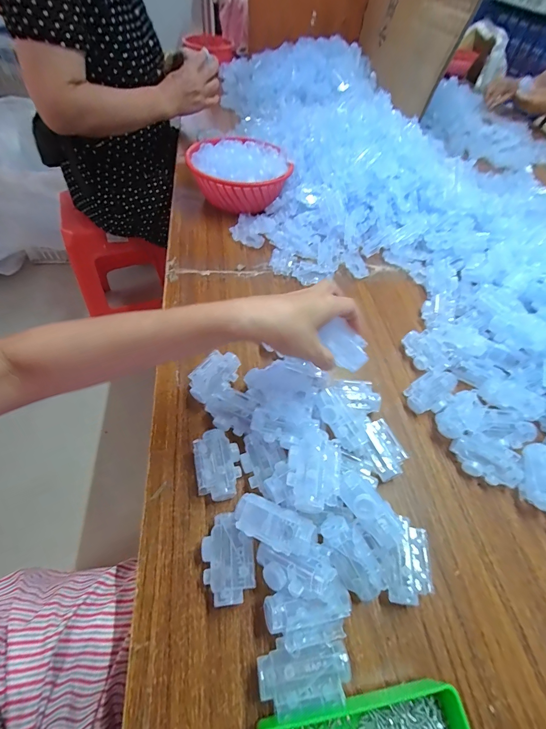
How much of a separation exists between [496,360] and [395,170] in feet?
1.304

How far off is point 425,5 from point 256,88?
0.464 metres

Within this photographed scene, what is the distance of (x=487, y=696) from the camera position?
259 mm

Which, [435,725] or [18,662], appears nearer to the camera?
[435,725]

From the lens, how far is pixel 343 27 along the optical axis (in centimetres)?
107.2

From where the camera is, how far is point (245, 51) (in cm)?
113.2

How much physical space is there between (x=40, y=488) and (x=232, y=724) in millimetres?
927

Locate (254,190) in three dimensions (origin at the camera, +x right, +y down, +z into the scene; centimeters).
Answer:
(-3.3, -31.1, 56.9)

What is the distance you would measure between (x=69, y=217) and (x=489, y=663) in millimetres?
1243

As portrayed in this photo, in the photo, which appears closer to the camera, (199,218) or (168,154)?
(199,218)

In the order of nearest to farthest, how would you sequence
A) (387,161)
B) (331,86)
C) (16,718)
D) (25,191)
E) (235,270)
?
(16,718) < (235,270) < (387,161) < (331,86) < (25,191)

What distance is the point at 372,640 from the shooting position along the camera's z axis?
0.904 feet

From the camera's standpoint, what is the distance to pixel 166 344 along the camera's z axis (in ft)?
0.901

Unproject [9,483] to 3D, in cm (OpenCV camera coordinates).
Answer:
(-72.9, 33.0, 87.8)

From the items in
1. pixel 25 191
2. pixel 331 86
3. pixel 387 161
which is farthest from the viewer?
pixel 25 191

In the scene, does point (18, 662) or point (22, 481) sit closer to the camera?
point (18, 662)

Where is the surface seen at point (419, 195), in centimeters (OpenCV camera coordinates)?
(27.7, -32.0, 60.1)

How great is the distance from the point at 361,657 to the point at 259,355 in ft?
1.064

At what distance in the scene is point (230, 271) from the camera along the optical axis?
21.06 inches

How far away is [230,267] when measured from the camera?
0.535 m

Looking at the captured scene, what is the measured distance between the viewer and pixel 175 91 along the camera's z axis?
2.291ft

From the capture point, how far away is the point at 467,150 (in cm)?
88.4

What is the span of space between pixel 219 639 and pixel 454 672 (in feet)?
0.653
